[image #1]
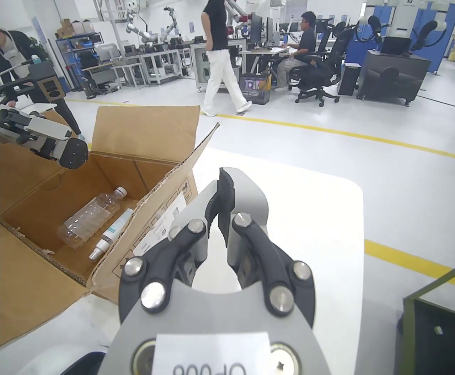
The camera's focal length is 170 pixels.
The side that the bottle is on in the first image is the left.
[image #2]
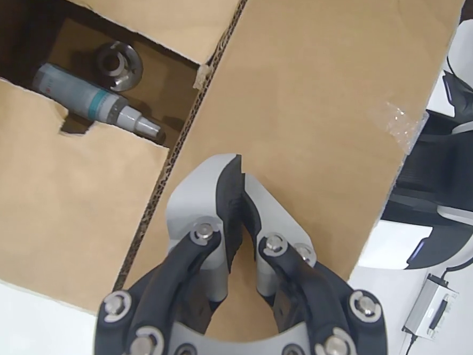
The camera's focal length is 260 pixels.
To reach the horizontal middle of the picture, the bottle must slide right.
